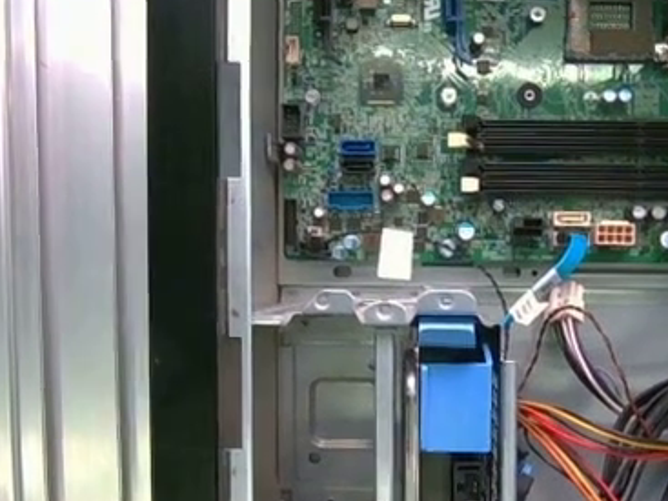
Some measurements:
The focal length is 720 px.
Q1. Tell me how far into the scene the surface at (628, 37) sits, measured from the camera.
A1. 33.9 cm

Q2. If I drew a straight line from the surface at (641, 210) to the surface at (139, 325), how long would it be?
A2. 25.8 cm

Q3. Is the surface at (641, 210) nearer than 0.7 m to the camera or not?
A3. yep

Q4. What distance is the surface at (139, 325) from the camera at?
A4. 38.5 cm

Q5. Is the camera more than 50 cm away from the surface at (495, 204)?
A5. nope

